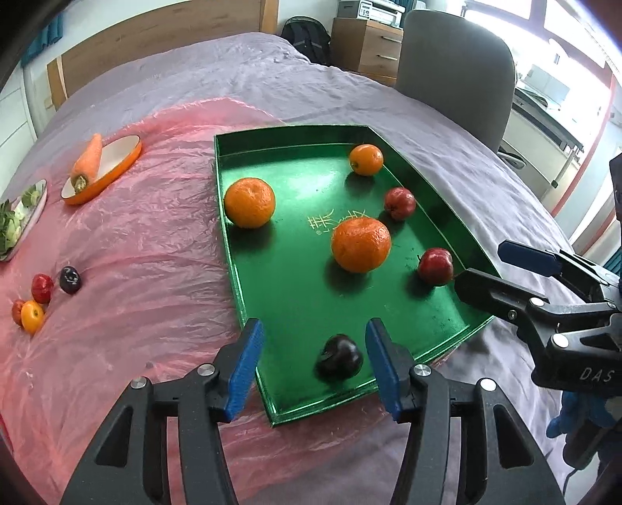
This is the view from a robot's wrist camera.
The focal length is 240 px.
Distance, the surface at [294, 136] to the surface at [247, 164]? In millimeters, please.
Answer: 77 millimeters.
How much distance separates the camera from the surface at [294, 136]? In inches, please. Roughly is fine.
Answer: 11 inches.
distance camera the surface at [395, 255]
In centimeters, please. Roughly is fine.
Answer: 21 centimeters.
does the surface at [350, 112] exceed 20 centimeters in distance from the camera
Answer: Yes.
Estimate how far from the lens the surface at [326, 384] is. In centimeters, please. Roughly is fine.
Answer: 14 centimeters.
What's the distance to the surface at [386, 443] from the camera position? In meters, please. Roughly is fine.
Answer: 0.11 meters.
